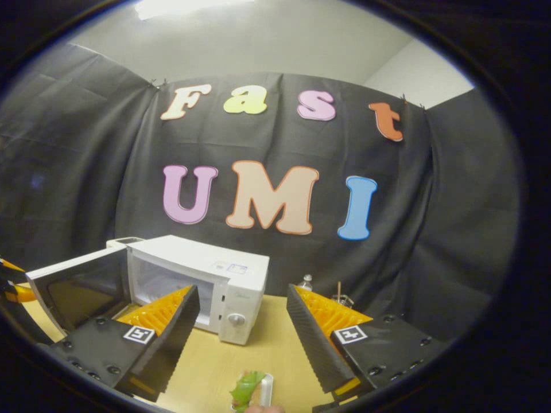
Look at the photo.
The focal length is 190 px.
What is the depth value of the point at (331, 112)? Use meters. Format: JSON
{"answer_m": 0.762}
Please report the distance between the lens and the point at (120, 118). Use meters. Format: JSON
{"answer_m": 0.639}
Guess how far the point at (191, 206) is from the lens. Use meters. Format: JSON
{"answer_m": 0.767}
Report the point-to-point distance between the point at (170, 229) and the point at (129, 98). Use meters. Format: JSON
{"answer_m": 0.954}
Depth to the point at (129, 98), please. Use meters. Format: JSON
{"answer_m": 0.645}
Estimate the camera's range to the point at (331, 89). Use meters. Format: JSON
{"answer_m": 0.772}
Is the point at (170, 229) at less than 0.5 m from the camera? Format: JSON
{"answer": false}
